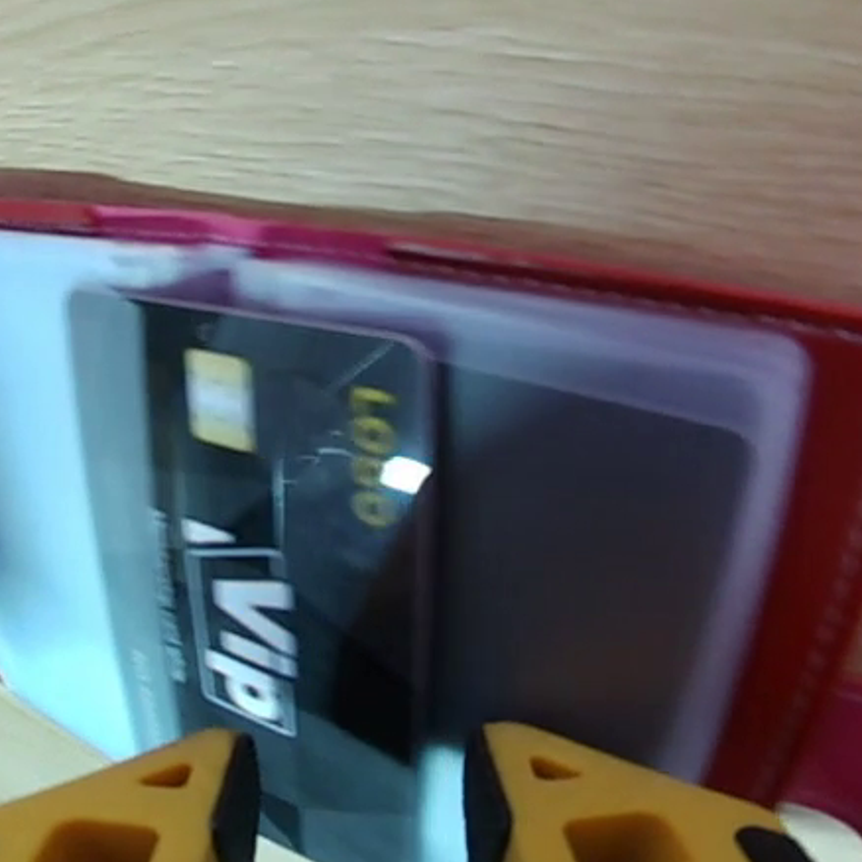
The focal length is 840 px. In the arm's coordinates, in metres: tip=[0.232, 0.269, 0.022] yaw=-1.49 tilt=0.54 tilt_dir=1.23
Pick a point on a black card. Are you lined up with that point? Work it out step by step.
Black card: at (294, 561)
Going straight down, the gripper lands at: (386, 741)
Offset right in the image: about -0.012 m
Offset up in the image: about 0.023 m
Image right, in the arm's axes = (cos(yaw), sin(yaw)) = (cos(-1.49), sin(-1.49)) = (0.081, -0.997)
Image up, in the arm's axes = (-sin(yaw), cos(yaw)) = (0.997, 0.081)
Move = offset right * image right + offset up * image up = -0.012 * (0.081, -0.997) + 0.023 * (0.997, 0.081) = (0.022, 0.014) m
Goal = tip + move = (0.232, 0.269) + (0.022, 0.014) = (0.254, 0.283) m
Length of the move = sqrt(0.022^2 + 0.014^2) = 0.026 m
Lined up (within 0.02 m)? 0.026 >= 0.02, so no
